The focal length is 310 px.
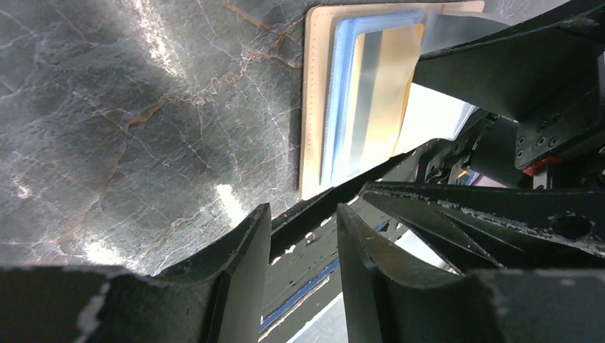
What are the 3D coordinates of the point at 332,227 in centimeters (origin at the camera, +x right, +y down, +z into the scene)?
(1.9, 4.2, 23.7)

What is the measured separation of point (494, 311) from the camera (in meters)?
0.031

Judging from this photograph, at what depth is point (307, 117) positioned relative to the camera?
161 millimetres

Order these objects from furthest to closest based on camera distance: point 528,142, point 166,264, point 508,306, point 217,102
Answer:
point 528,142, point 166,264, point 217,102, point 508,306

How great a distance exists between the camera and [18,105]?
0.287 feet

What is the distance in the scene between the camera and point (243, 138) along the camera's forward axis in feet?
0.474

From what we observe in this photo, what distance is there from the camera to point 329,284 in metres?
0.275

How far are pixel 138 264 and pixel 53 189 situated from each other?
5.2 centimetres

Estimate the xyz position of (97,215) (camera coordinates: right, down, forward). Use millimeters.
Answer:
(-80, 16, 117)

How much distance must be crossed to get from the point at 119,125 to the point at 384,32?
13.0 centimetres

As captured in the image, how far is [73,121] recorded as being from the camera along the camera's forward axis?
3.84 inches

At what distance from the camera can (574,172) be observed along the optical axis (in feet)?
0.506

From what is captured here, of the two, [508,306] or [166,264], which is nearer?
[508,306]

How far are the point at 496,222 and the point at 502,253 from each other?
0.088ft

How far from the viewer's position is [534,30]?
146 millimetres

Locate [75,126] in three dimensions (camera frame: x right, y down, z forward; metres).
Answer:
(-0.075, -0.015, 0.099)

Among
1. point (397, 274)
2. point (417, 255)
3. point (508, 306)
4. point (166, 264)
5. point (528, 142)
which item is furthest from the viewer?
point (417, 255)

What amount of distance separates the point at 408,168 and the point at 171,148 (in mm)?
212

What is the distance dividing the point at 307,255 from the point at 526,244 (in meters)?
0.146

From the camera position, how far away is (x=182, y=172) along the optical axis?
0.434 feet

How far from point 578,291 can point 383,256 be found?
0.054m

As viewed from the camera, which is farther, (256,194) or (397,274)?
(256,194)

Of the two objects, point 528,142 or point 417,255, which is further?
point 417,255
